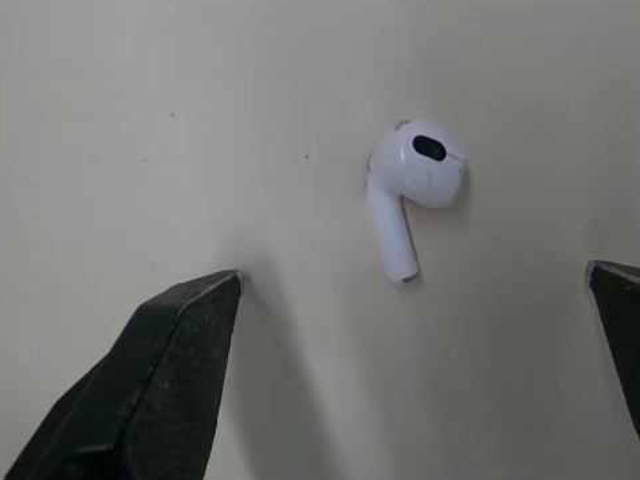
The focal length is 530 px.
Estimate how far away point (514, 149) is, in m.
0.097
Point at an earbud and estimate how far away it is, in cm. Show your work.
Pixel: (419, 165)
Endpoints: (379, 244), (437, 125)
Span in pixels = sqrt((437 - 379)**2 + (244 - 125)**2) = 132 px
Real span ~ 2.4 cm
Distance from the camera = focal length * real span / span in pixels = 530 * 2.4 / 132 = 9.6 cm
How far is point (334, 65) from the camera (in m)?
0.095
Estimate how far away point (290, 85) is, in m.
0.096
